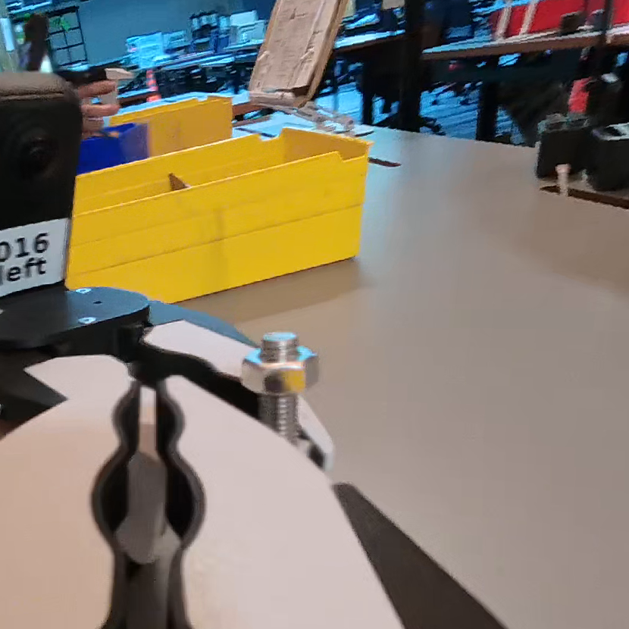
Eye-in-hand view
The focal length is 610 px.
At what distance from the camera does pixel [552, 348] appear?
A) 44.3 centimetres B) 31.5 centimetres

A

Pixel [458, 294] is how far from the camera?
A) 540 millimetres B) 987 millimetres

A

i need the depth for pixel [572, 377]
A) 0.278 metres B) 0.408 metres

B

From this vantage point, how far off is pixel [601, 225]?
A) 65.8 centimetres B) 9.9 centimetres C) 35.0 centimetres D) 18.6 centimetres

A

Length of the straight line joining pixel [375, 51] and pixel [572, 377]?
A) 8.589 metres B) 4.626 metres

B

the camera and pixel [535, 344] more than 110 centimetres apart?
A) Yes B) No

B

